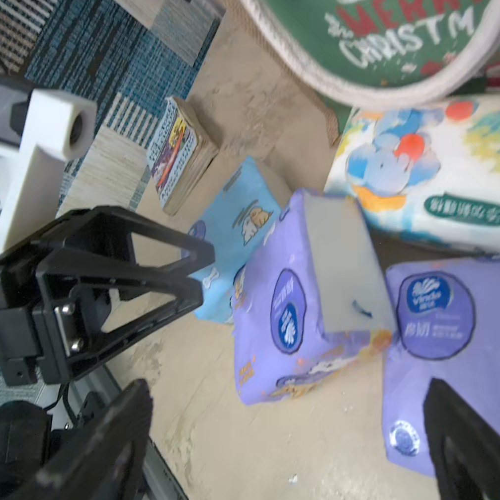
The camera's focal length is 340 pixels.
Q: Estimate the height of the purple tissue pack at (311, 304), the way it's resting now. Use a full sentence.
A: As it sits, the purple tissue pack at (311, 304) is 103 millimeters tall.
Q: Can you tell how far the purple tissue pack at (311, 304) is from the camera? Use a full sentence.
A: The z-distance from the camera to the purple tissue pack at (311, 304) is 182 millimeters.
